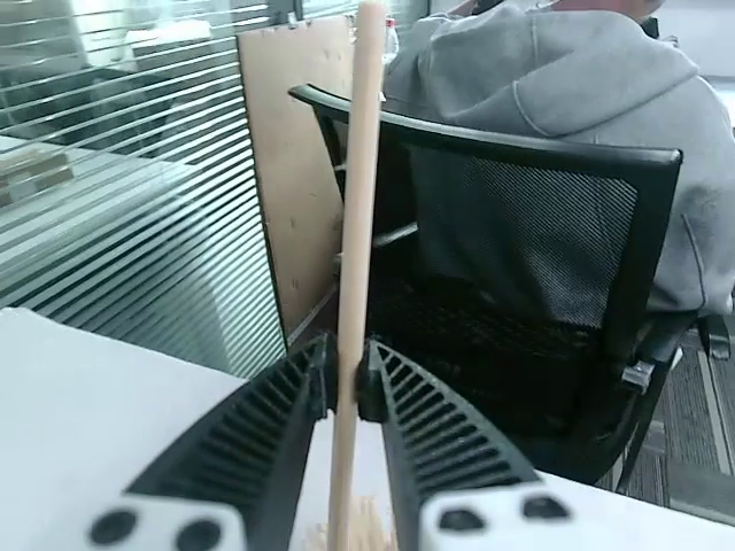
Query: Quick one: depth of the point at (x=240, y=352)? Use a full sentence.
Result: The point at (x=240, y=352) is at a depth of 113.3 cm.
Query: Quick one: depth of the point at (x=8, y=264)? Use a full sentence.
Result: The point at (x=8, y=264) is at a depth of 68.9 cm.
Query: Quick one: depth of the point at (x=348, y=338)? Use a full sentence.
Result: The point at (x=348, y=338) is at a depth of 13.5 cm.
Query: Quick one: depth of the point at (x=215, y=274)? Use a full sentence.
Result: The point at (x=215, y=274) is at a depth of 102.2 cm.
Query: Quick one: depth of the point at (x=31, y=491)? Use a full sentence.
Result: The point at (x=31, y=491) is at a depth of 42.6 cm.
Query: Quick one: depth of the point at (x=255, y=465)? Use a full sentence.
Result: The point at (x=255, y=465) is at a depth of 8.8 cm.
